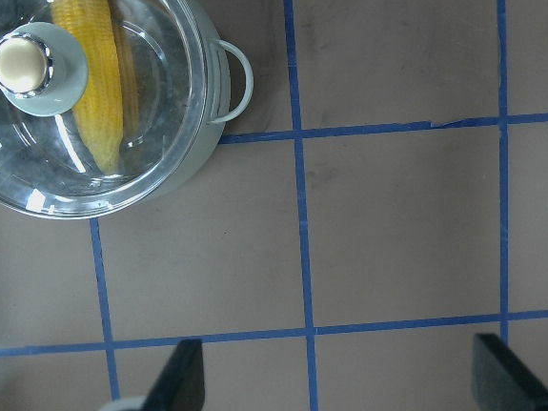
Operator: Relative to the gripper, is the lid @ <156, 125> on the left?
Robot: yes
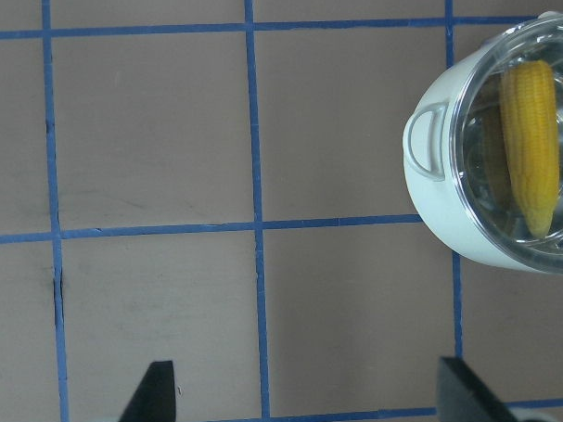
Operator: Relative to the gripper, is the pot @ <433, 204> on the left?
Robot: no
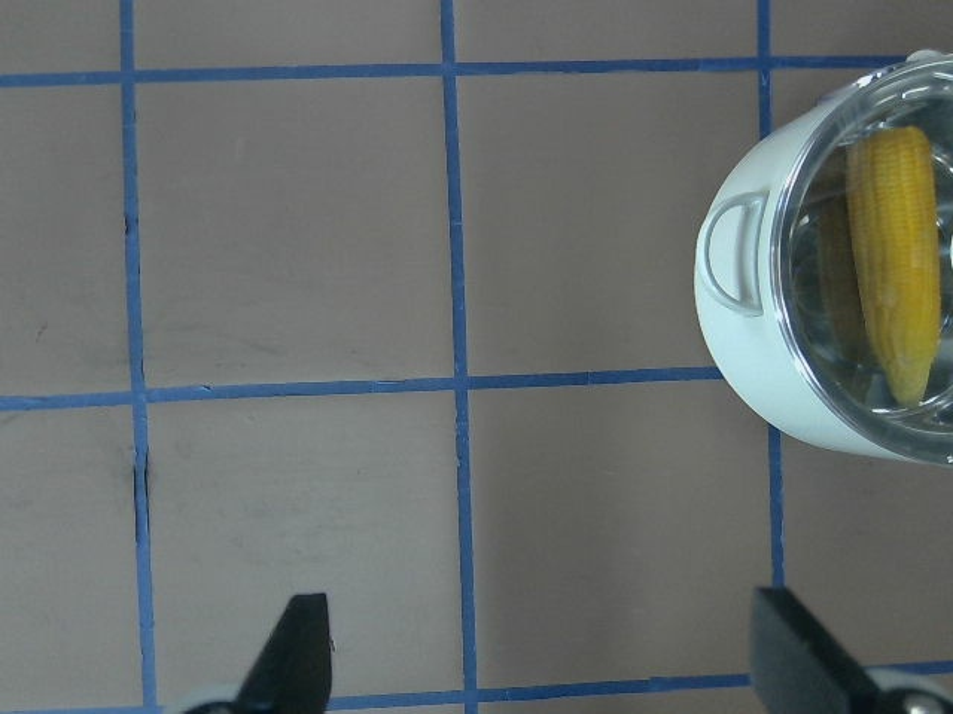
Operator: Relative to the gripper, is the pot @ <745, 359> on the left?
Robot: no
